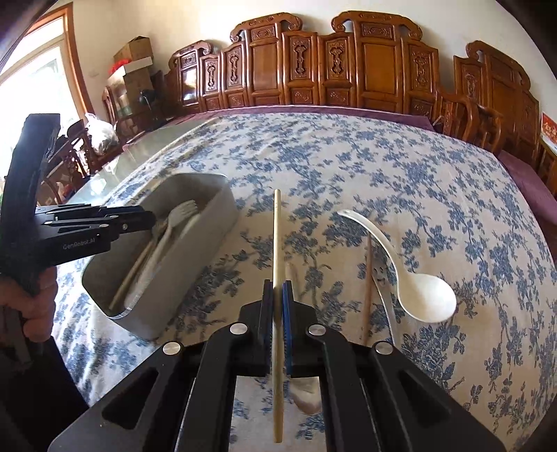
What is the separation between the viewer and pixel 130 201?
0.362 meters

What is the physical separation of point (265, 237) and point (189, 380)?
0.193 meters

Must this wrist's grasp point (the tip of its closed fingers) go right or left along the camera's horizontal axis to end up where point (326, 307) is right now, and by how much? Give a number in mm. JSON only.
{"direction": "right", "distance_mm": 42}

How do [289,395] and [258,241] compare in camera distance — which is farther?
[258,241]

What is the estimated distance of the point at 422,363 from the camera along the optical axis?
0.124 m

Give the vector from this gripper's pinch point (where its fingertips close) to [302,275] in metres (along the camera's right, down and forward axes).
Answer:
(0.023, 0.003, 0.077)

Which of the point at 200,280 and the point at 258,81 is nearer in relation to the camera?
the point at 200,280

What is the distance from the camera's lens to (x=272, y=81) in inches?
43.68

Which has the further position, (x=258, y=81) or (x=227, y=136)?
(x=258, y=81)

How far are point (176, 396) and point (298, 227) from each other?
0.218m

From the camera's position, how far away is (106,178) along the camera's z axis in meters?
0.531

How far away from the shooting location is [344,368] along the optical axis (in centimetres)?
5.6

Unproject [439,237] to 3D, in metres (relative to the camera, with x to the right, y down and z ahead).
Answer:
(0.198, 0.003, 0.208)

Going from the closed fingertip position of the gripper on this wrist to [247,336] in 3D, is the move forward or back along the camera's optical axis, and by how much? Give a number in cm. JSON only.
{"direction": "back", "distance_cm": 5.4}

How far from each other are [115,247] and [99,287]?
0.189 feet

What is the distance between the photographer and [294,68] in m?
1.005

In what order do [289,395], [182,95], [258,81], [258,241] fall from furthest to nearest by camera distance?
[182,95]
[258,81]
[258,241]
[289,395]

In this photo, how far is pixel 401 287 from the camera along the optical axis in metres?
0.169

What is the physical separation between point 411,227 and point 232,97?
151.2cm

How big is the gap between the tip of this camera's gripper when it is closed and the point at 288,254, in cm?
9.9

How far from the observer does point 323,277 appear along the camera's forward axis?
0.659ft

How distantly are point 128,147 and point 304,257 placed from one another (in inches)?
65.21

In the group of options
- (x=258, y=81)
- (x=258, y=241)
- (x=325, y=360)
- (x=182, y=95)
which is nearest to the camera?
(x=325, y=360)

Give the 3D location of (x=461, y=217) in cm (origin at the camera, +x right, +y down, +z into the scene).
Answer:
(26.4, -2.4, 22.2)

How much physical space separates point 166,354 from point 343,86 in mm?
1323

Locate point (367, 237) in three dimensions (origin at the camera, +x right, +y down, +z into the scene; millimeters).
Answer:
(101, 3, 224)

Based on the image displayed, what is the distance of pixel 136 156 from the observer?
59.5 cm
